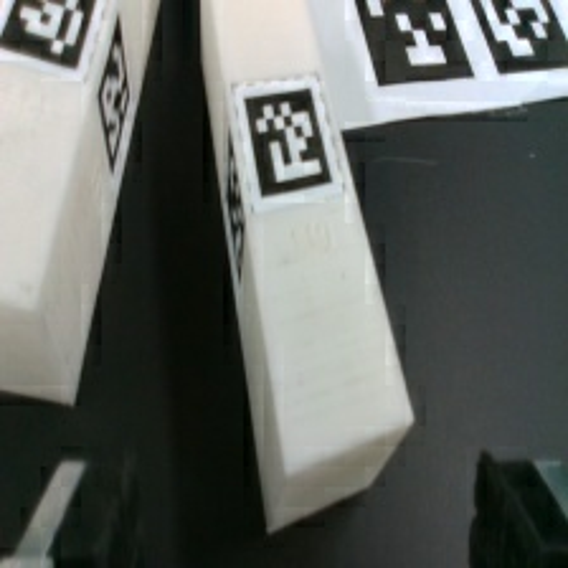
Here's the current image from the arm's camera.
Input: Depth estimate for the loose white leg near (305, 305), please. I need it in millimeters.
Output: 93 millimeters
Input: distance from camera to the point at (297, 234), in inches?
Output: 3.9 inches
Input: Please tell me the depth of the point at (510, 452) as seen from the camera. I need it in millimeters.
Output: 124 millimeters
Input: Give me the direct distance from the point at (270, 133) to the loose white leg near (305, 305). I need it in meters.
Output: 0.031 meters
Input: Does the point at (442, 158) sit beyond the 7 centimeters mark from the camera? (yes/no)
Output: Yes
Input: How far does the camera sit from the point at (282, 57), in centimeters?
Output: 11.9 centimeters
